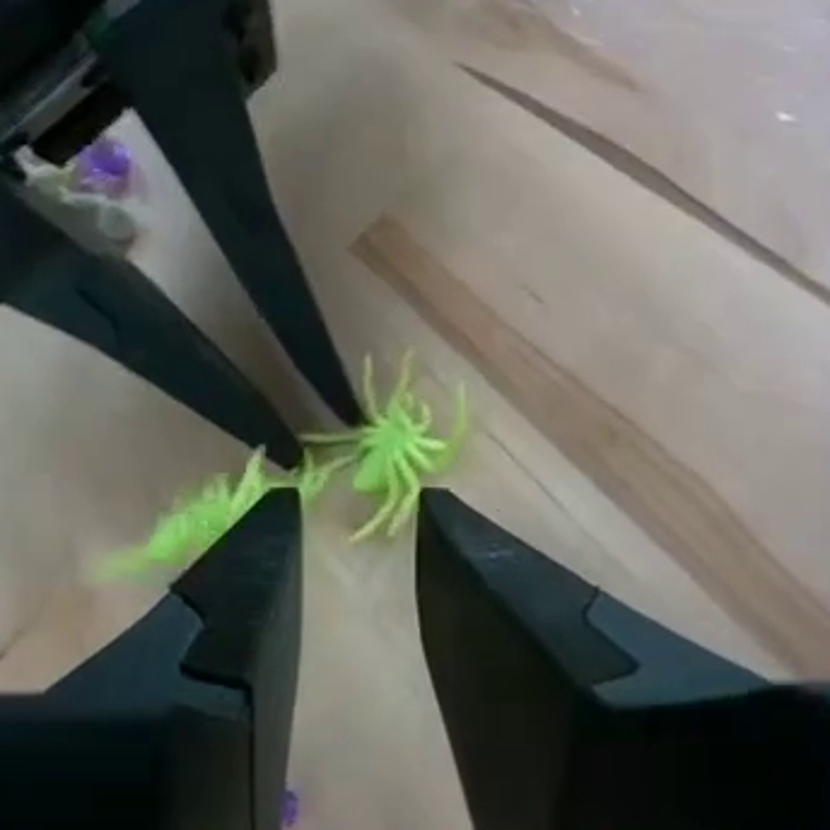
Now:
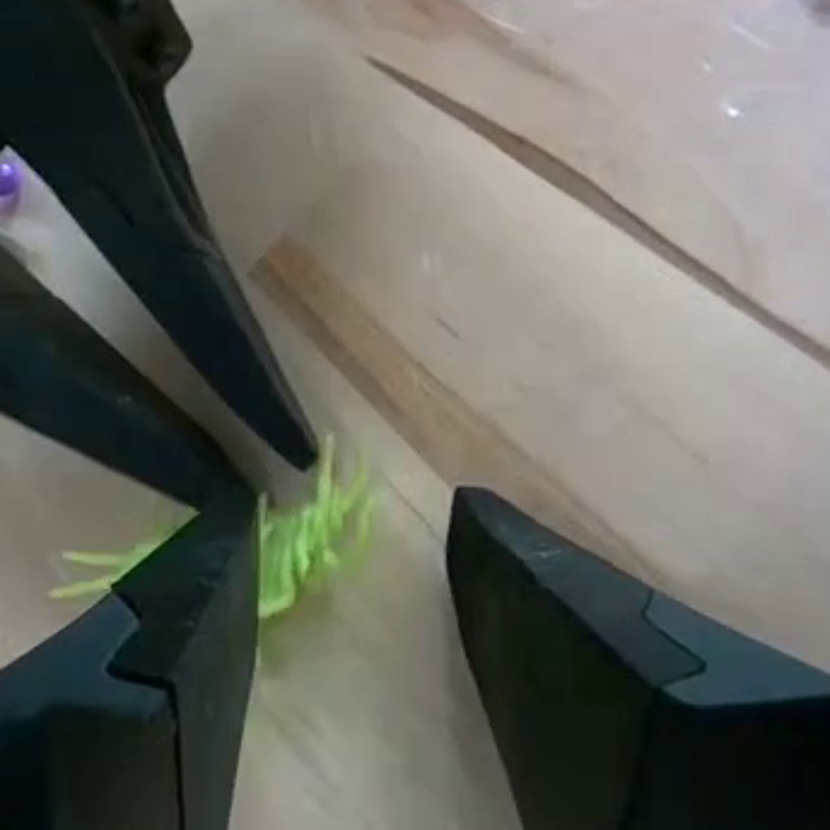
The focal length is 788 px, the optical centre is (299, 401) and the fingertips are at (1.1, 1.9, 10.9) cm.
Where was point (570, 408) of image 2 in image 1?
[639, 362]
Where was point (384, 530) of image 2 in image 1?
[474, 461]
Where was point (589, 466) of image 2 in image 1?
[657, 408]
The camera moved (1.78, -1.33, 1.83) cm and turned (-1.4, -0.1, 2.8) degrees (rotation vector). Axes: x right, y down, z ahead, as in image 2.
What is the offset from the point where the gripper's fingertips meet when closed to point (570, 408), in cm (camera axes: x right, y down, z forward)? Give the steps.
Match in image 1: (639, 362)
Lens distortion: small
Without the rotation = (639, 362) rotated by (1.4, 0.1, -2.8) degrees = (638, 326)
Shift in y = 326 - 408 = -82 px
Pixels from centre = 326 - 401 = -75 px
Depth = (focal length * move down - pixels from centre * move ahead) / shift = (788 * (-1.33) - (-75) * 1.83) / (-82) = (-1048.04 - (-137.25)) / (-82) = -910.79 / (-82) = 11.1 cm
Right of the camera = (x - centre x) * depth / focal length = (570 - 299) * 11.1 / 788 = 3.8 cm
Down from the camera = (y - centre y) * depth / focal length = (408 - 401) * 11.1 / 788 = 0.1 cm
Offset = (right, down, depth) - fingertips = (3.8, 0.1, 11.1) - (1.1, 1.9, 10.9) = (2.7, -1.8, 0.2) cm
Between the fingers? maybe
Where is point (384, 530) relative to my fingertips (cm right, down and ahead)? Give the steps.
Match in image 1: (474, 461)
Lens distortion: small
Without the rotation = (474, 461) rotated by (1.4, 0.1, -2.8) degrees = (477, 433)
Shift in y = 433 - 530 = -97 px
Pixels from centre = 433 - 401 = 32 px
Depth = (focal length * move down - pixels from centre * move ahead) / shift = (788 * (-1.33) - 32 * 1.83) / (-97) = (-1048.04 - 58.56) / (-97) = -1106.6 / (-97) = 11.4 cm
Right of the camera = (x - centre x) * depth / focal length = (384 - 299) * 11.4 / 788 = 1.2 cm
Down from the camera = (y - centre y) * depth / focal length = (530 - 401) * 11.4 / 788 = 1.9 cm
Offset = (right, down, depth) - fingertips = (1.2, 1.9, 11.4) - (1.1, 1.9, 10.9) = (0.1, 0.0, 0.5) cm
Between the fingers? yes
